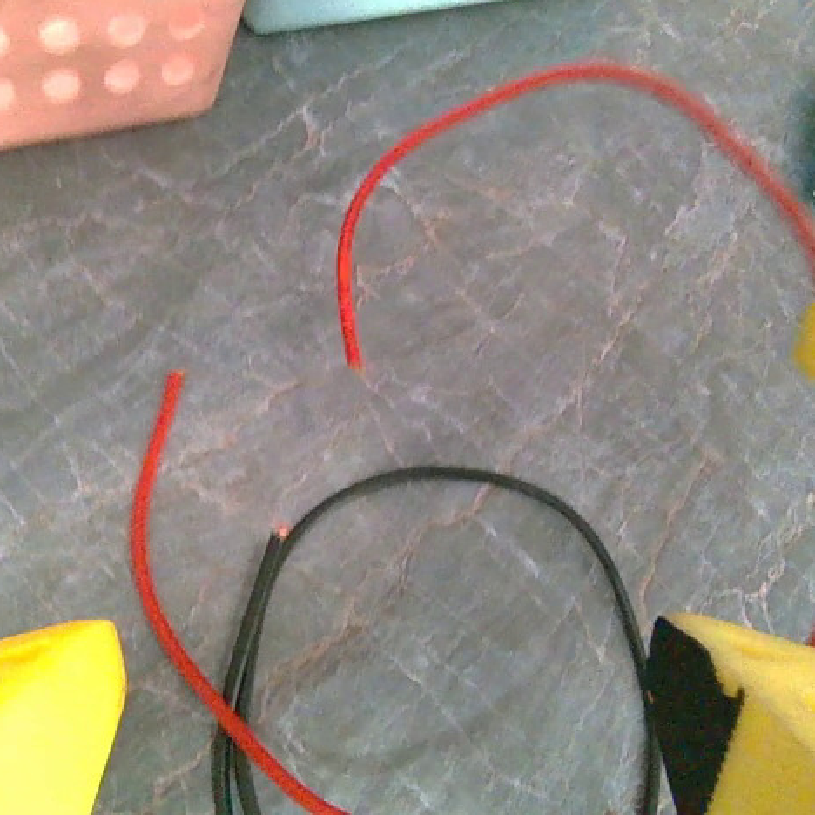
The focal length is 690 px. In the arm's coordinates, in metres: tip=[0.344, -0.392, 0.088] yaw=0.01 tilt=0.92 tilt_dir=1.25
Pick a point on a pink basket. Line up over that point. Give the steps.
Pink basket: at (14, 67)
Going straight down, the gripper lands at: (263, 668)
Offset right in the picture ≈ -0.070 m
Offset up in the picture ≈ 0.121 m
Picture right, in the arm's axes = (cos(yaw), sin(yaw)) = (cos(0.01), sin(0.01)) = (1.000, 0.010)
Picture up, in the arm's axes = (-sin(yaw), cos(yaw)) = (-0.010, 1.000)
Move = offset right × picture right + offset up × picture up = -0.070 × (1.000, 0.010) + 0.121 × (-0.010, 1.000) = (-0.071, 0.120) m
New position = tip + move = (0.344, -0.392) + (-0.071, 0.120) = (0.273, -0.272) m
Distance to move = √((-0.071)² + 0.120²) = 0.139 m
Already lined up (within 0.02 m)? 0.139 ≥ 0.02, so no
